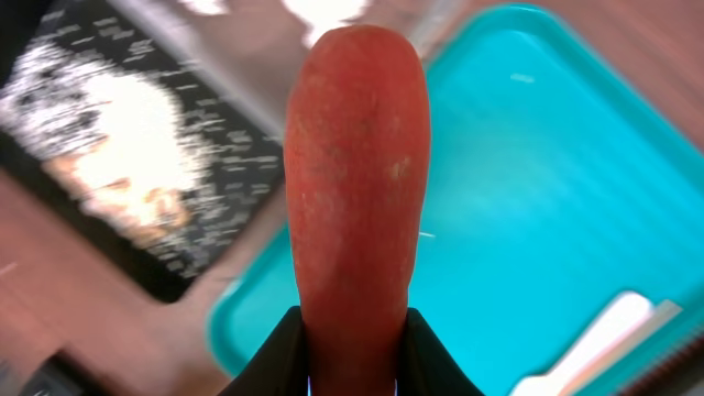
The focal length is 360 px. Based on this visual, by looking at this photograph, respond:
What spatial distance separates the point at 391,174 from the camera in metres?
0.07

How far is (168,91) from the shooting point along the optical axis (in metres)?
0.32

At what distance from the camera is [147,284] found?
350 millimetres

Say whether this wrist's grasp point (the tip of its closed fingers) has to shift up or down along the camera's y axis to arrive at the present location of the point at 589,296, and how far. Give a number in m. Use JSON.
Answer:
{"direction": "down", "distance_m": 0.050}

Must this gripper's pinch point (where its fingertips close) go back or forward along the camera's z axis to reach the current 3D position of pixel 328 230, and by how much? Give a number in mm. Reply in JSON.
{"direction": "back", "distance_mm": 23}

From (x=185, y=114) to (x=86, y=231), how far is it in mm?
154

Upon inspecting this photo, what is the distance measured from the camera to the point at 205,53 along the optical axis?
31.0 cm

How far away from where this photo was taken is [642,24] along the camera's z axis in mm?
272

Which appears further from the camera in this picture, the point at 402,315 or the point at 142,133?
the point at 142,133

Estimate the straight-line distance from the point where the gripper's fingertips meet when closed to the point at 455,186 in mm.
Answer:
229

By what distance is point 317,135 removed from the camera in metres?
0.07

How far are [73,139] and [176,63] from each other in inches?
4.95

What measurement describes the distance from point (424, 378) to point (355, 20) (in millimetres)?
290

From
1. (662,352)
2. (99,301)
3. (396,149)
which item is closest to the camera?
(396,149)

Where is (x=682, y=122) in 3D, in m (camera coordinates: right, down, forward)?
(0.260, -0.060, 0.279)

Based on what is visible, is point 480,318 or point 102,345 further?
point 102,345

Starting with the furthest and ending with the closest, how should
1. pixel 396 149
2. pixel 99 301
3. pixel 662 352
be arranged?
1. pixel 99 301
2. pixel 662 352
3. pixel 396 149

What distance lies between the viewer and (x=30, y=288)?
14.51 inches

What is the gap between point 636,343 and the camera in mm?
303

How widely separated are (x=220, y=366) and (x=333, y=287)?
34.7cm

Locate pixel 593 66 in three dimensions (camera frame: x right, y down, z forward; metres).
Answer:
(0.183, -0.101, 0.269)

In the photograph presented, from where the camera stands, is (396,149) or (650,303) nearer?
(396,149)

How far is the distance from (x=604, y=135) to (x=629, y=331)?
168mm

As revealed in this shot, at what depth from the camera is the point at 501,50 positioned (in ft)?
0.93

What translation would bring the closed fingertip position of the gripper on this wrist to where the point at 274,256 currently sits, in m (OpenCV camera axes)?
(-0.070, 0.019, 0.229)

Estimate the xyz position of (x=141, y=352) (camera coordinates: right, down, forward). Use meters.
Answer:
(-0.219, 0.159, 0.367)

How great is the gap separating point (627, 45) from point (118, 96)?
0.43m
